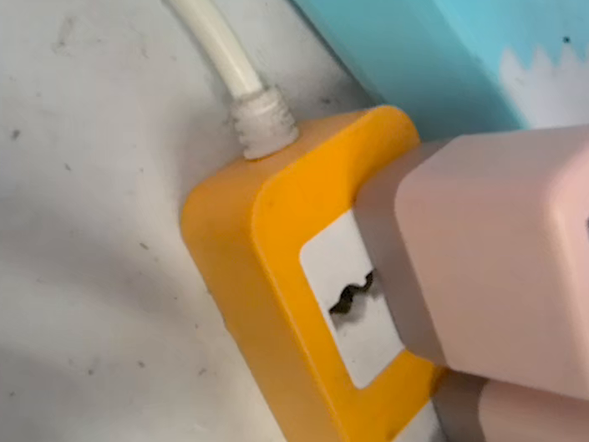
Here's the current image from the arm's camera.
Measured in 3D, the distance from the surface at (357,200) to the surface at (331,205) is 0.6 cm.
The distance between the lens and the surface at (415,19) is 12.2 cm.
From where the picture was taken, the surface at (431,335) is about 11.2 cm away.
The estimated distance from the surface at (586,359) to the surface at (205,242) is 7.4 cm.
